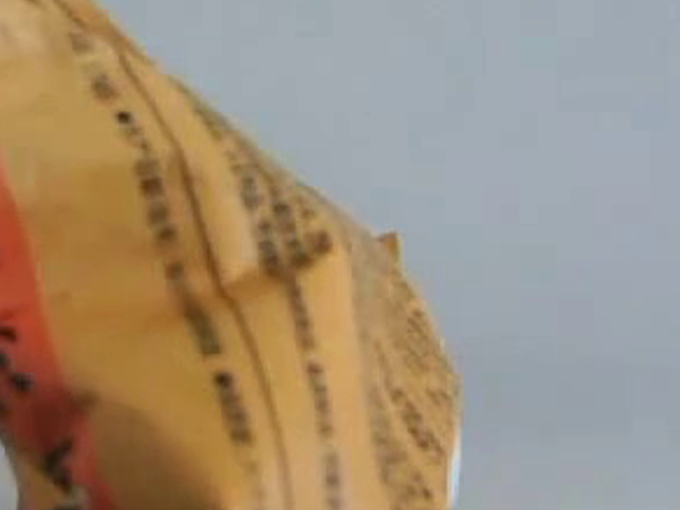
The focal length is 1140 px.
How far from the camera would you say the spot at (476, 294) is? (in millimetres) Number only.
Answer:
292
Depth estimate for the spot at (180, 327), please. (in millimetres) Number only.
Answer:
79
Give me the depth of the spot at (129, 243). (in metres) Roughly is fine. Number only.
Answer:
0.08
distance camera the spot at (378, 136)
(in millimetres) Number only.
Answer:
277
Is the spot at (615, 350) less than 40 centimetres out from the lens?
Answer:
yes
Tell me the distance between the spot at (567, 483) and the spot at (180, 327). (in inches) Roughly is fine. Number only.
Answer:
10
